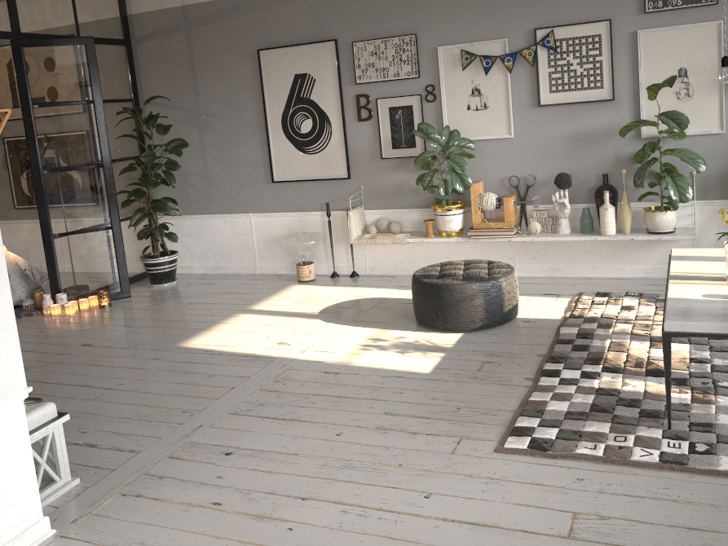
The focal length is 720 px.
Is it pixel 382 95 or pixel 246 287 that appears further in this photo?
pixel 246 287

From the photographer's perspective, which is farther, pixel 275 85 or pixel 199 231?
pixel 199 231

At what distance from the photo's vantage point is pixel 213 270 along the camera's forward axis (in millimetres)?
7329

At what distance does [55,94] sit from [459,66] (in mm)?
3409

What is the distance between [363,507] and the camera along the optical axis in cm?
286

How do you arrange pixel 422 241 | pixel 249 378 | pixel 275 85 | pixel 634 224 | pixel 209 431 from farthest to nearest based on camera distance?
1. pixel 275 85
2. pixel 422 241
3. pixel 634 224
4. pixel 249 378
5. pixel 209 431

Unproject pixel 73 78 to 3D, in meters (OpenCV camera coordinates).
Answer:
(-2.47, -1.66, 6.09)

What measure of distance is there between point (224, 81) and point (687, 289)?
4.78m

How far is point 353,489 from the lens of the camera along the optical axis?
3.00m

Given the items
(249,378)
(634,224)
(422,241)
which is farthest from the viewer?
(422,241)

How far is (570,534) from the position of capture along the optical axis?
8.38 ft

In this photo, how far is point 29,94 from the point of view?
19.7ft

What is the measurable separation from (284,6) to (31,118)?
2365 millimetres

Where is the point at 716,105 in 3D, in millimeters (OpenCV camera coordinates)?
(2568, -1214, 5098)

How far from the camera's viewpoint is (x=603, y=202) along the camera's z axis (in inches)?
214

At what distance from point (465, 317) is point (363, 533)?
2196 millimetres

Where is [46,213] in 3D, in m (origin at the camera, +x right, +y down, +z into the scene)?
(-2.72, -0.51, 6.22)

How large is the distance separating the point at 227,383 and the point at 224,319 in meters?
1.41

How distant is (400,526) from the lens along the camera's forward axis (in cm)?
272

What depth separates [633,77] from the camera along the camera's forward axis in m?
5.30

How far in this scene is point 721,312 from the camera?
10.1 ft

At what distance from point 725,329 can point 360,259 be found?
3990 millimetres
